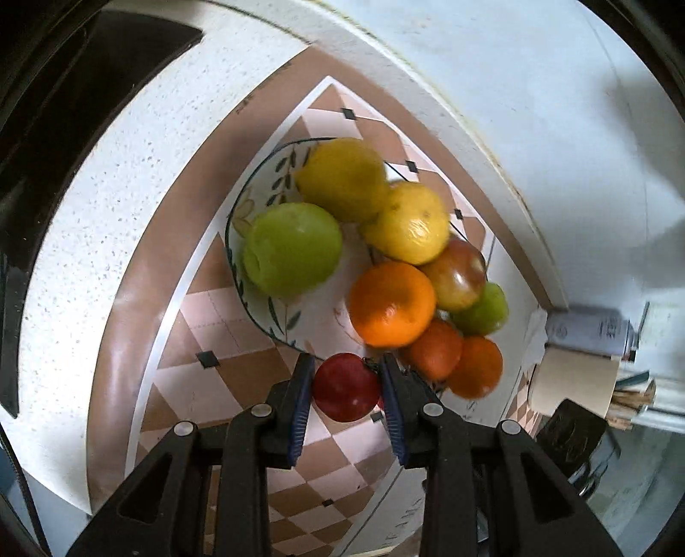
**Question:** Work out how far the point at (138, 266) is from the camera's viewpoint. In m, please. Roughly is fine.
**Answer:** ~0.14 meters.

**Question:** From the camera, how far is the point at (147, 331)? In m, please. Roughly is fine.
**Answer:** ~0.14 meters.

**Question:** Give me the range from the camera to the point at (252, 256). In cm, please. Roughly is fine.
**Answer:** ~13 centimeters.

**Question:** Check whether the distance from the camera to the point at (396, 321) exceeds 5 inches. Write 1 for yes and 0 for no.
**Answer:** 1

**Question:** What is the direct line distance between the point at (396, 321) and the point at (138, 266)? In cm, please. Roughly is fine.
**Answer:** ~18 centimeters.

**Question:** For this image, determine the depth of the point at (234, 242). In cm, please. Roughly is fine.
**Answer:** ~14 centimeters.

